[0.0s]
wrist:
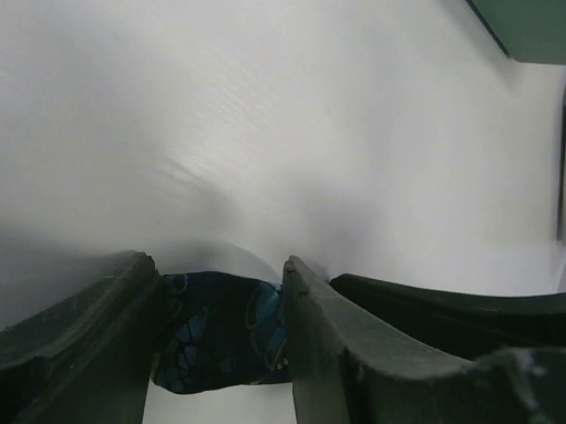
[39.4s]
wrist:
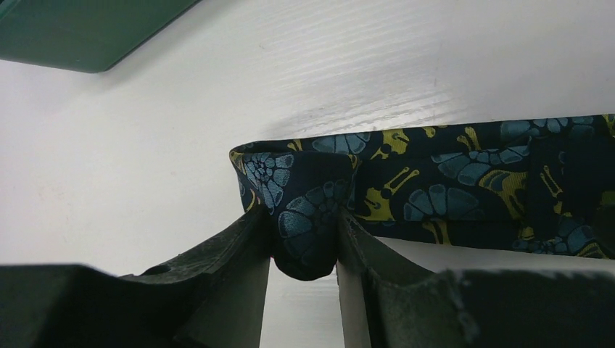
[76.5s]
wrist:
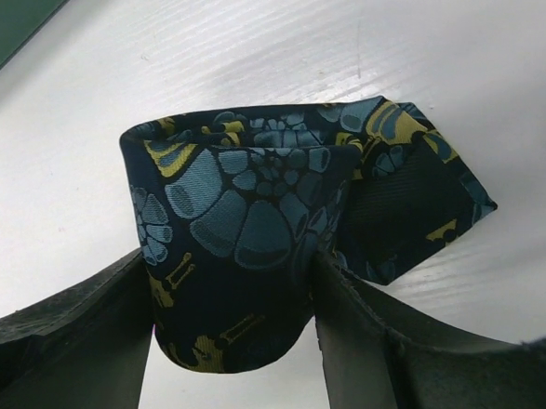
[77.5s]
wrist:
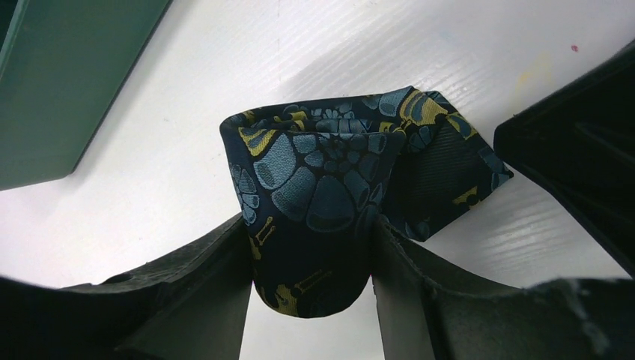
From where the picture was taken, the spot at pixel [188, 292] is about eight centimetres away.
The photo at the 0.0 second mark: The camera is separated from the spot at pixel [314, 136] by twenty-one centimetres.
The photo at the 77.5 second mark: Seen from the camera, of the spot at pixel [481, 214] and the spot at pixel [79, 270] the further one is the spot at pixel [79, 270].
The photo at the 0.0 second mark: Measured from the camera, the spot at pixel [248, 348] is fifteen centimetres away.
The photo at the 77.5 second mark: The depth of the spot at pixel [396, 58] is seventeen centimetres.
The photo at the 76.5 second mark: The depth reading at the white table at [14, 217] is twenty-four centimetres.
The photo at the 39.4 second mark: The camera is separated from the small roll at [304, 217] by twelve centimetres.
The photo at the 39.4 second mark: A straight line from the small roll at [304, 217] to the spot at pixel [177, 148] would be fifteen centimetres long.
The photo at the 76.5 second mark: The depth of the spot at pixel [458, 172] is seventeen centimetres.
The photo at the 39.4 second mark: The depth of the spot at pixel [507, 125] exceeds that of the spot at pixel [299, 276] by three centimetres.
